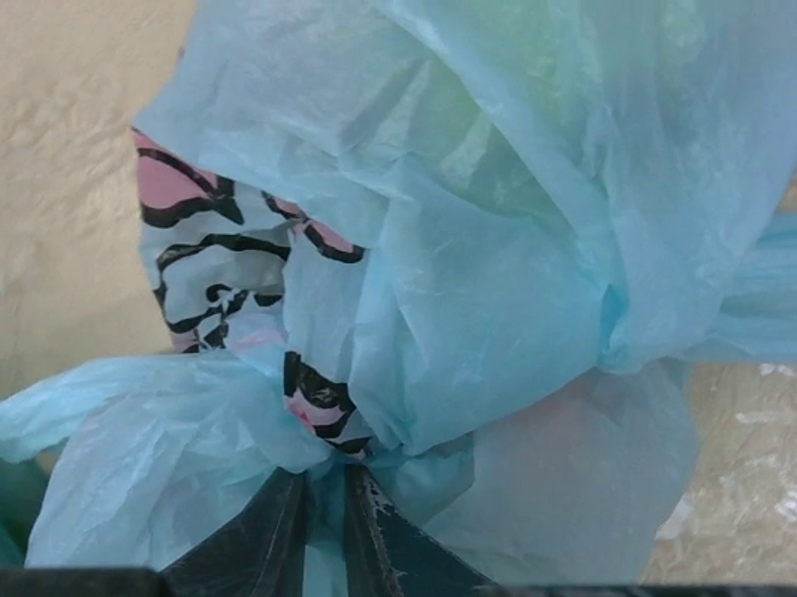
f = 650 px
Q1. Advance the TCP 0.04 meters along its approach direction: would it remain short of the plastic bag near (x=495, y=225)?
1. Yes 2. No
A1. 2.

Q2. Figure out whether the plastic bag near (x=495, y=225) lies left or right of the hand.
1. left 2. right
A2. 2.

